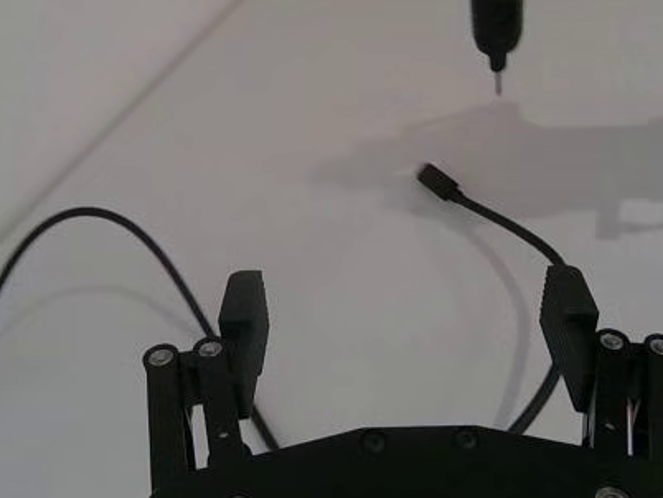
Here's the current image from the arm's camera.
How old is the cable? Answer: Can't tell from the photo
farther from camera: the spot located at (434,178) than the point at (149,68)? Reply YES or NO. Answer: NO
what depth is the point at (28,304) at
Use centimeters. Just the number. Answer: 42.5
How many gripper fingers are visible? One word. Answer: Two
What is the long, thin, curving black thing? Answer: A cable
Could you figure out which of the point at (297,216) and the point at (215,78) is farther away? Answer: point at (215,78)
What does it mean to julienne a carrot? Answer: Cut it into thin matchsticks
